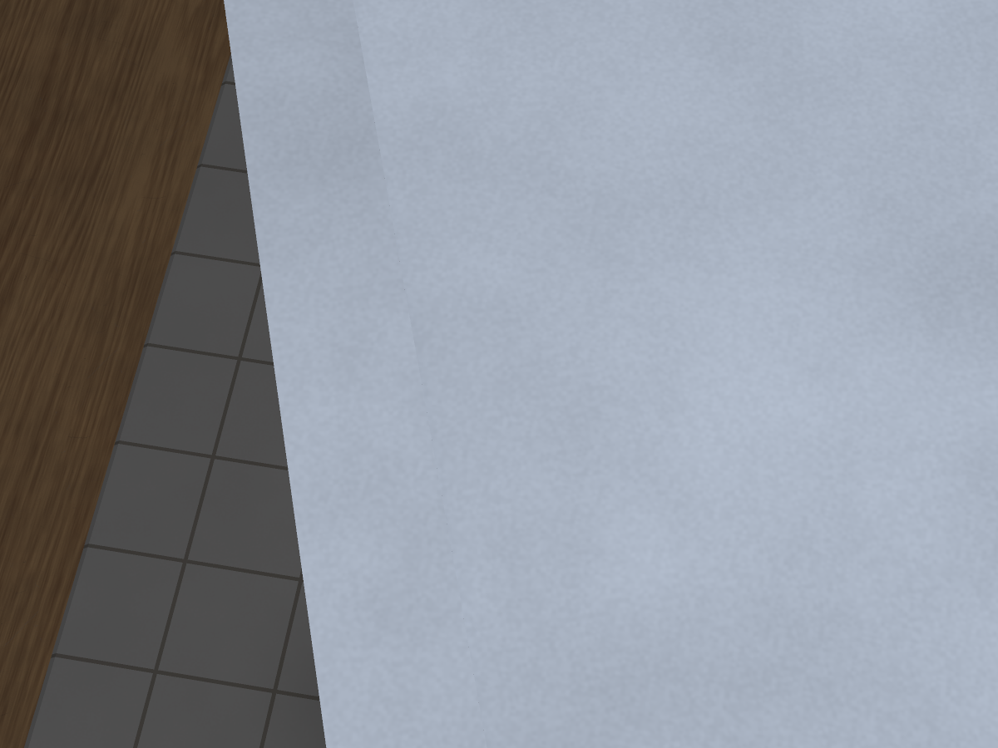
Kindly provide the distance between the spot at 916,300 and the spot at 605,266.
A. 6.9 centimetres B. 2.0 centimetres C. 3.7 centimetres
C.
Estimate how far from the lens the spot at 916,300 is.
A. 9.4 centimetres B. 35.0 centimetres C. 22.6 centimetres D. 14.6 centimetres
C.
Say whether the spot at 810,115 is located less than 30 centimetres from the camera that shot this.
A. Yes B. No
A.
what depth is the spot at 932,81 at
A. 24.2 centimetres B. 36.2 centimetres
A.
Give me the depth of the spot at 402,68.
A. 9.1 centimetres B. 39.5 centimetres C. 24.2 centimetres D. 14.8 centimetres
C.
Is the camera more than 10 centimetres away from the spot at 524,416?
A. Yes B. No
A.
How far back from the lens is the spot at 712,282?
A. 22.7 centimetres B. 35.8 centimetres C. 89.2 centimetres D. 56.5 centimetres
A.
